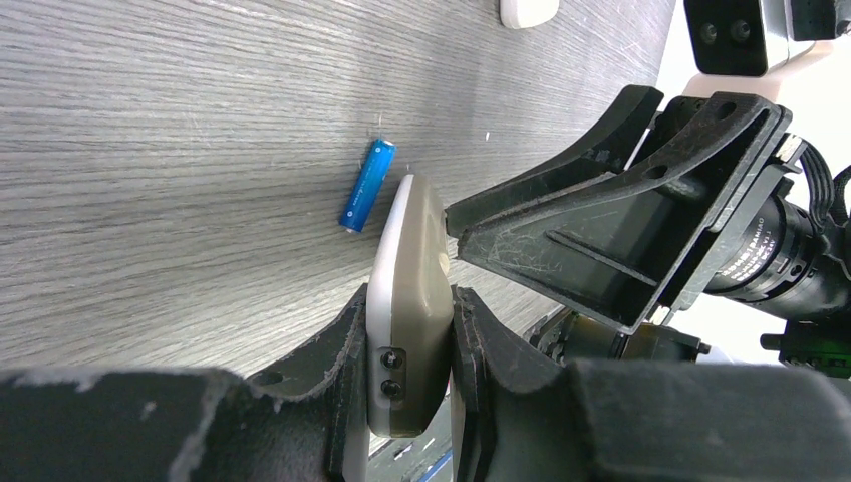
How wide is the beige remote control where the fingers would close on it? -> ~2.1 centimetres
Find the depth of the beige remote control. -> ~11.8 centimetres
